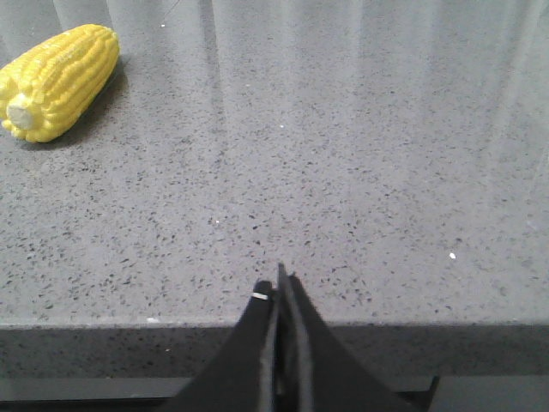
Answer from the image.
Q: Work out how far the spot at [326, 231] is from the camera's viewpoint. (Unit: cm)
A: The spot at [326, 231] sits about 20.6 centimeters away.
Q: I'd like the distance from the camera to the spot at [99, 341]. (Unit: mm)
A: I'd say 170 millimeters.
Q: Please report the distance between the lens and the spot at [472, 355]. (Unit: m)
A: 0.171 meters, roughly.
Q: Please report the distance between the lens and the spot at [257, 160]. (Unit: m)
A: Depth: 0.259 meters.
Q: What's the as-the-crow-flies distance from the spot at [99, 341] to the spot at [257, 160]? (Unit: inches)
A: About 5.3 inches apart.
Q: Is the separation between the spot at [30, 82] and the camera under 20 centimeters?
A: no
